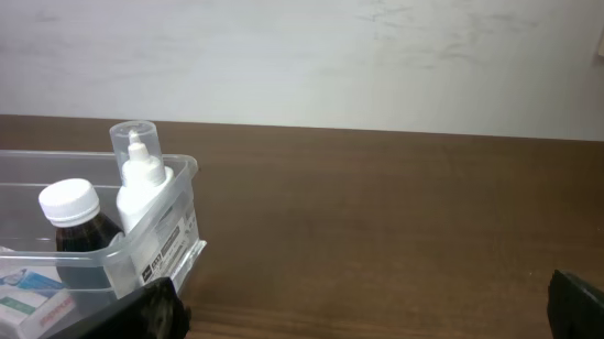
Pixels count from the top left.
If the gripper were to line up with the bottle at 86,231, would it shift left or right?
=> left
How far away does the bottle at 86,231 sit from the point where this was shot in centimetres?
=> 25.0 cm
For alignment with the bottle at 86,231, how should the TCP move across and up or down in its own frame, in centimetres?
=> left: 18.6 cm and down: 7.5 cm
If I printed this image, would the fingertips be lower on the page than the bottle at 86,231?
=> yes
